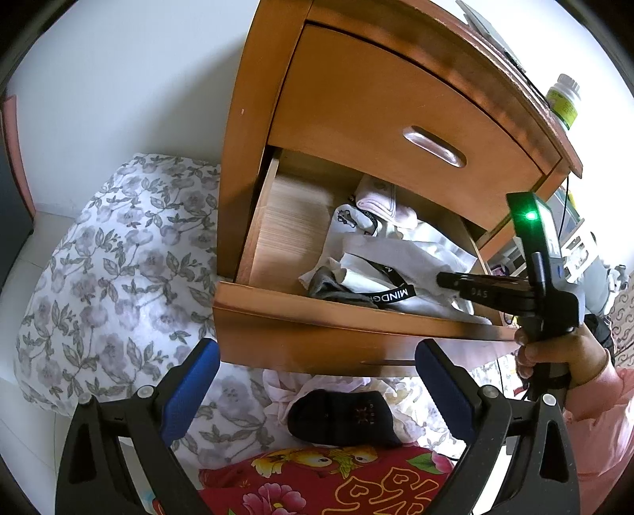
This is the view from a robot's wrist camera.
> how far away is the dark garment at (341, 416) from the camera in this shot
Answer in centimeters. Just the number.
29.4
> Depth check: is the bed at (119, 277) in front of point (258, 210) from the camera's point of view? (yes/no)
no
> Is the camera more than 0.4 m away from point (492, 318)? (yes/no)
no
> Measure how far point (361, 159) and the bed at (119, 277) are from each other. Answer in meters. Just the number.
0.453
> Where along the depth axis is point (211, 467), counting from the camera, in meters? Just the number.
0.240
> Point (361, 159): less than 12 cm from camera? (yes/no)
no
